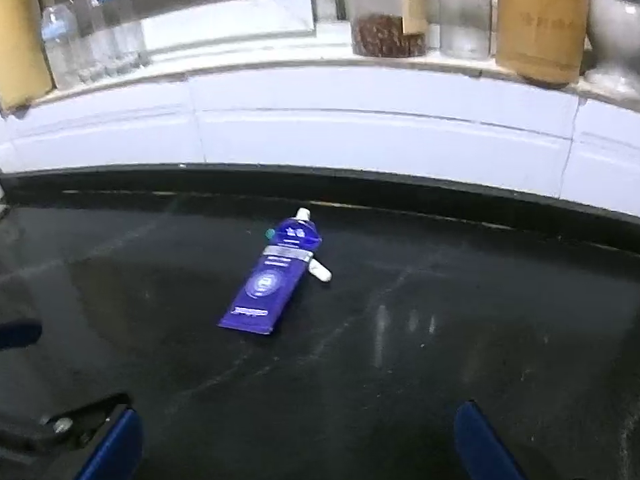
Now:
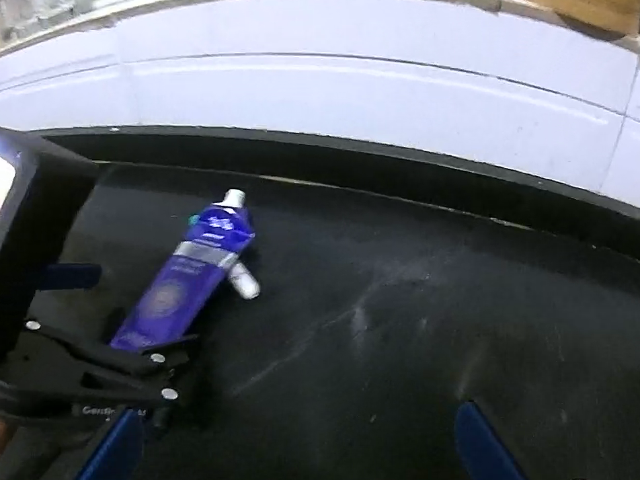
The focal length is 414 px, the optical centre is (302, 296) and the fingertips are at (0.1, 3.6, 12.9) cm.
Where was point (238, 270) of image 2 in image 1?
[313, 264]
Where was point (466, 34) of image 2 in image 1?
[458, 94]
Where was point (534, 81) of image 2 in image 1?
[506, 122]
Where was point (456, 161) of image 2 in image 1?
[453, 183]
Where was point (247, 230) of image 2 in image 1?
[316, 236]
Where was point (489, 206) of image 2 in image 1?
[480, 214]
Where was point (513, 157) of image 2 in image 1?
[495, 178]
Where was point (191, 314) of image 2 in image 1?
[287, 294]
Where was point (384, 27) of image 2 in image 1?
[402, 92]
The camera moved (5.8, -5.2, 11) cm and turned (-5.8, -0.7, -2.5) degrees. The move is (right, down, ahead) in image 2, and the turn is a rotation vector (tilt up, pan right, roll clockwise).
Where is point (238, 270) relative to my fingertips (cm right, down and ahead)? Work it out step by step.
In image 1: (313, 264)
Lens distortion: small
With the camera's turn undone = (313, 264) rotated by (5.8, 0.7, 2.5) degrees = (321, 222)
Shift in x = 321 - 238 = 83 px
Pixels from centre = 321 - 302 = 19 px
Depth = (focal length * move right - pixels from centre * move ahead) / shift = (414 * 5.8 - 19 * 11) / 83 = (2401.2 - 209) / 83 = 2192.2 / 83 = 26.4 cm
Right of the camera = (x - centre x) * depth / focal length = (238 - 302) * 26.4 / 414 = -4.1 cm
Down from the camera = (y - centre y) * depth / focal length = (270 - 296) * 26.4 / 414 = -1.7 cm
From the fingertips = (right, down, depth) - fingertips = (-4.1, -1.7, 26.4) - (0.1, 3.6, 12.9) = (-4.2, -5.3, 13.5) cm
Is that point where the fingertips would close? no
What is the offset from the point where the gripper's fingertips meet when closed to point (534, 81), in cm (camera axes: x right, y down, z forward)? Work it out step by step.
In image 1: (506, 122)
Lens distortion: too large to triangulate
Depth ≈ 22.9 cm
Right of the camera ≈ 16.4 cm
Down from the camera ≈ -15.2 cm
From the fingertips = (right, down, depth) - fingertips = (16.4, -15.2, 22.9) - (0.1, 3.6, 12.9) = (16.3, -18.8, 10.0) cm
Is that point where the fingertips would close? no
